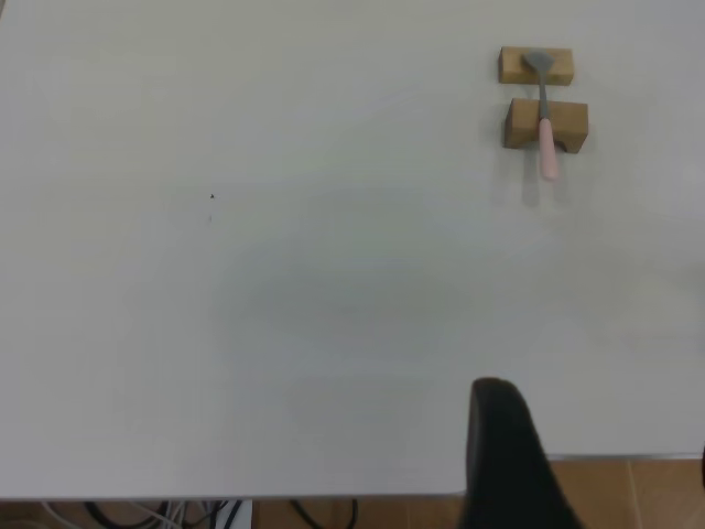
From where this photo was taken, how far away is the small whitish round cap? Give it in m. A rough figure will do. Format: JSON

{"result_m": null}

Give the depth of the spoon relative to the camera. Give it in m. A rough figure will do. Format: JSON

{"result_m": 0.54}

